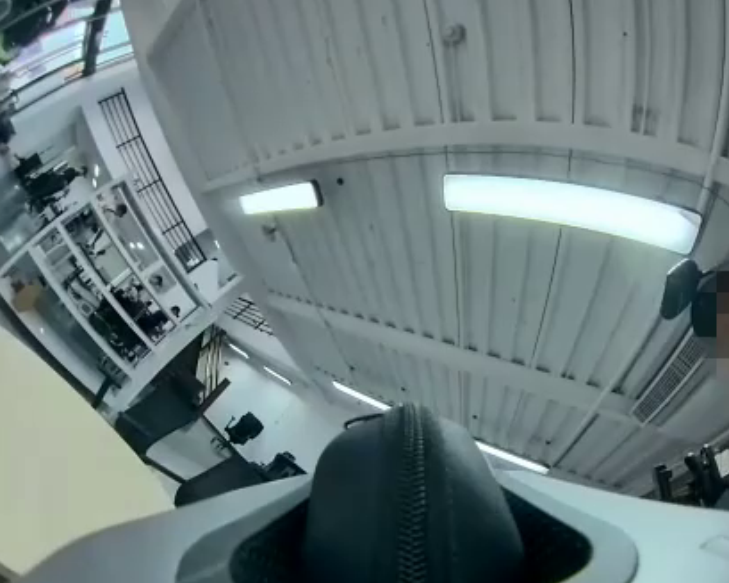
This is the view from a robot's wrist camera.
Where along the depth axis is the spot at pixel x=286, y=122, counting from the camera?
I'd estimate 7.2 feet.
What's the distance to the spot at pixel x=186, y=457 from the camera position?
Approximately 13.9 feet.
From where this photo was taken, how far away is the spot at pixel x=286, y=348?
Close to 16.9 feet.
Depth reading at the spot at pixel x=334, y=286?
Roughly 10.9 feet from the viewpoint.
Depth to the spot at pixel x=503, y=106, please.
It's 4.0 feet away.
Quick one: depth of the spot at pixel x=510, y=291?
It's roughly 6.0 feet from the lens.
